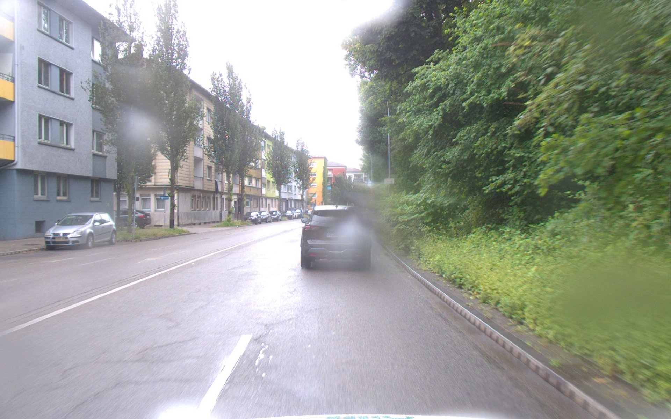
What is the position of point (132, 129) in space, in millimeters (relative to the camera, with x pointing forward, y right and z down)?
(29686, -10965, -3849)

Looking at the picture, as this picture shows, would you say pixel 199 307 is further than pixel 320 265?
No

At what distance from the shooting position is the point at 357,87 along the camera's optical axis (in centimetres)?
4673

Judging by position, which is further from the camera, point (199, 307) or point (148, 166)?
point (148, 166)

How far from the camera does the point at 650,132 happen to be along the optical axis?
5.52m

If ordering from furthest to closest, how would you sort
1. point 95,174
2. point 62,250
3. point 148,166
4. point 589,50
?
1. point 148,166
2. point 95,174
3. point 62,250
4. point 589,50

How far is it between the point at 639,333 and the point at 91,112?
34.4 m

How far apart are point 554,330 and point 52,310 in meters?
6.99

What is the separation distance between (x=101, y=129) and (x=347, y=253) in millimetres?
26947

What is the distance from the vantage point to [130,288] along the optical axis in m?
10.7

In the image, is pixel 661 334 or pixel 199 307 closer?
pixel 661 334

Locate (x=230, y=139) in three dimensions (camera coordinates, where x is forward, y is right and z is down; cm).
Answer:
(5388, -1054, -609)

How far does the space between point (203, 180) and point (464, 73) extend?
148 ft

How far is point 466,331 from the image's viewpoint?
23.6 ft

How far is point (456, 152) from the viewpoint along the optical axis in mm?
14405

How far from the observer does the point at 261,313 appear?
26.9 ft

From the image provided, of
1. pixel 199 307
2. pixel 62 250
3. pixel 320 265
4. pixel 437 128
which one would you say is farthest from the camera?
pixel 62 250

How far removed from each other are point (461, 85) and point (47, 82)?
2405 cm

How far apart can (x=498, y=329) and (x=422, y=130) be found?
8.82 meters

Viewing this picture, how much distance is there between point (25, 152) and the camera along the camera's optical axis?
27.0 metres

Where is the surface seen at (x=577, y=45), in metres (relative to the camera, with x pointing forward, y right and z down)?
(5.15, 2.16, -1.40)

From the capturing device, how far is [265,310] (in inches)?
336

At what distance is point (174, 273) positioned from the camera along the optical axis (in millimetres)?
13197
